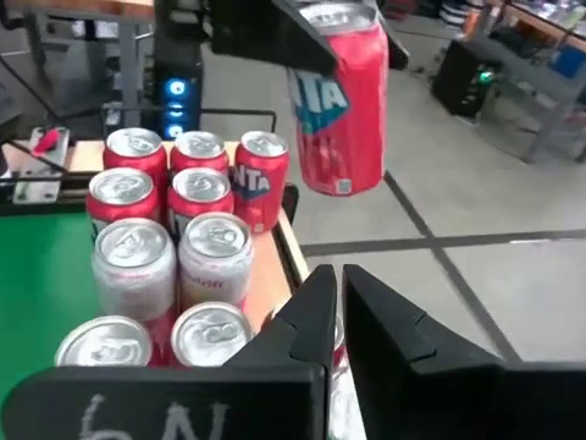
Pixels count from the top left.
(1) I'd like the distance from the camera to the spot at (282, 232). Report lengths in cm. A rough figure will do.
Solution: 58 cm.
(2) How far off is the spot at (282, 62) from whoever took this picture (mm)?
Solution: I'd estimate 223 mm.
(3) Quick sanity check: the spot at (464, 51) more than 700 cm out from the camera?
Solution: no
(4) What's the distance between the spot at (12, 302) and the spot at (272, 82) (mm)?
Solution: Best guess: 3069 mm.
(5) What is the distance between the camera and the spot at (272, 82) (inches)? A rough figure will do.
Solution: It's about 128 in away.
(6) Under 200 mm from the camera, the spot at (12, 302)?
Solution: no
